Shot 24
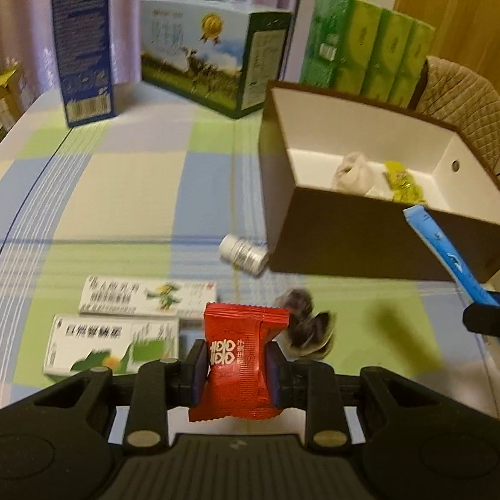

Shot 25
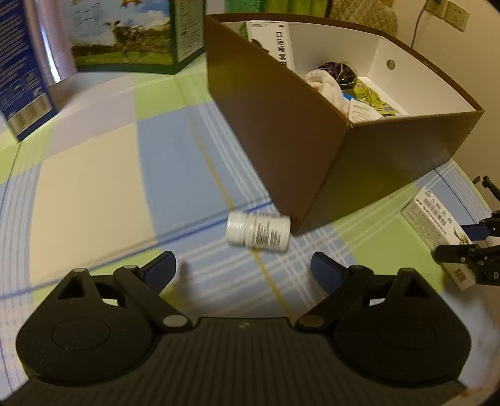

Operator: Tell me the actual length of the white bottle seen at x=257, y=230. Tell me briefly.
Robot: 48 mm end to end.
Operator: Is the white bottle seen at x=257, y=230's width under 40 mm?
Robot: yes
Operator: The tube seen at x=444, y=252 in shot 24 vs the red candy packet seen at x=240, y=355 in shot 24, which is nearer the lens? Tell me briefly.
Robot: The red candy packet is closest.
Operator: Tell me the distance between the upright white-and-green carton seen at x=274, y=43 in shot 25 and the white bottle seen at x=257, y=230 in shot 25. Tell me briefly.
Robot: It comes to 224 mm.
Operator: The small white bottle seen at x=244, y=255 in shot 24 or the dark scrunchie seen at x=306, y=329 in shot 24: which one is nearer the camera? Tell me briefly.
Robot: The dark scrunchie, by the look of it.
